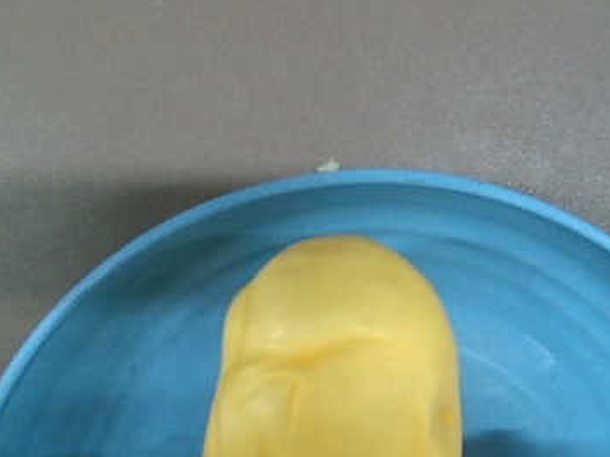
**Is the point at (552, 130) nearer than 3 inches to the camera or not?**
No.

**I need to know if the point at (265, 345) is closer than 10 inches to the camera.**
Yes.

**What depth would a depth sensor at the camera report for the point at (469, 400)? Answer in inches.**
Approximately 6.4 inches.

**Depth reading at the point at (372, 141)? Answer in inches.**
Approximately 6.7 inches.

